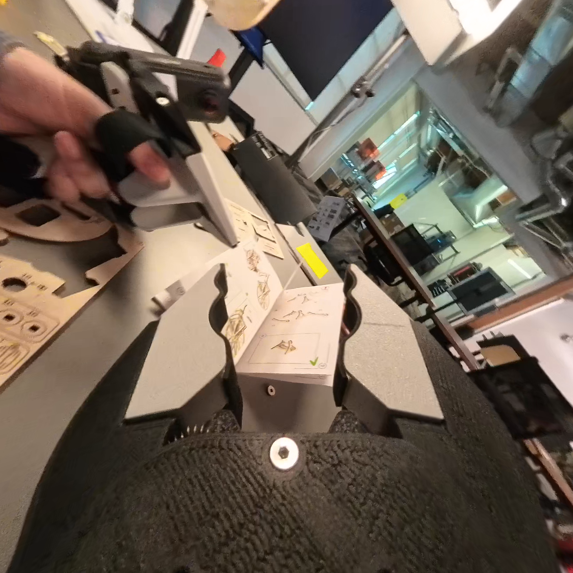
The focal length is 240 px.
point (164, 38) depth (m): 1.2
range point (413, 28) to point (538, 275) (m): 6.3
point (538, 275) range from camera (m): 4.8
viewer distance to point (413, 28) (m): 0.5
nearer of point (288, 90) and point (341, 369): point (341, 369)
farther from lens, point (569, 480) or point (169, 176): point (569, 480)
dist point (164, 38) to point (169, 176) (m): 1.7
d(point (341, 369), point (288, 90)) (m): 4.5
